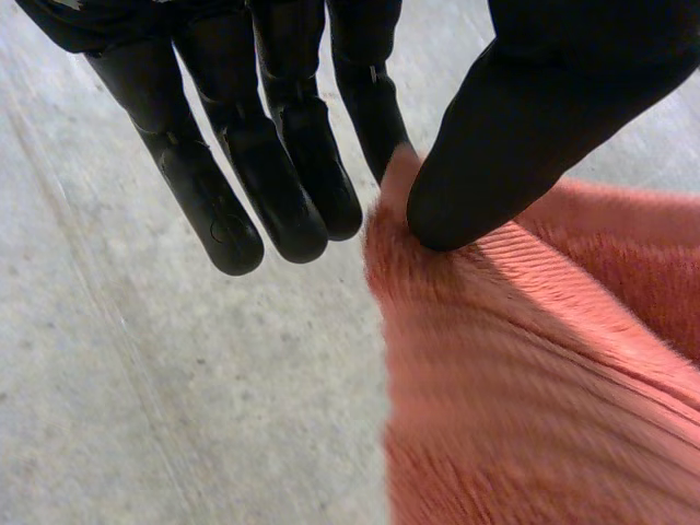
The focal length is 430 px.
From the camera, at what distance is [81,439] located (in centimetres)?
50.4

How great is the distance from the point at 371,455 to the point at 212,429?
0.242m

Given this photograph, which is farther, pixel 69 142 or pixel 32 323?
pixel 69 142

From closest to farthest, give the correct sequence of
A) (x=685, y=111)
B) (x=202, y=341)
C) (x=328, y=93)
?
1. (x=202, y=341)
2. (x=328, y=93)
3. (x=685, y=111)

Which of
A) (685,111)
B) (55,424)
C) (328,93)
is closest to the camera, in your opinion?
(55,424)

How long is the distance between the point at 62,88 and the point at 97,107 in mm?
54

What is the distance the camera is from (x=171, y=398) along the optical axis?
0.561 meters

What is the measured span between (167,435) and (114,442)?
0.060 metres

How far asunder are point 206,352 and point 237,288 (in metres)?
0.108

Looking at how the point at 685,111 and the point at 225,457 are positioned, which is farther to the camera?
the point at 685,111

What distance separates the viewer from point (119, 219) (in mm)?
616

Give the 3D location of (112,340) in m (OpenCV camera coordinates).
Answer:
(-0.311, 0.097, 0.555)

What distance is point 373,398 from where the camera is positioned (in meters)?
0.690

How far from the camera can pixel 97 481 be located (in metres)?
0.496

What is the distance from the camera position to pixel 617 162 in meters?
1.362

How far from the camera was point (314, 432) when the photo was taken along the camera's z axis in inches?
24.71

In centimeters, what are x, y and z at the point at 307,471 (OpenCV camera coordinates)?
(-6.1, 29.1, 60.4)

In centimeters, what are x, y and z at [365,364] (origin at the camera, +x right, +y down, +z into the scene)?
(2.4, 16.2, 70.6)

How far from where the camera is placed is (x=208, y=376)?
0.592 m

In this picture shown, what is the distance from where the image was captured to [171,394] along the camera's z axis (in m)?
0.564

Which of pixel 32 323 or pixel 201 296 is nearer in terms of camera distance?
pixel 32 323

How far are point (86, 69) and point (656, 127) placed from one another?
1.843m

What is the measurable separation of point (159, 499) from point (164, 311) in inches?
9.30
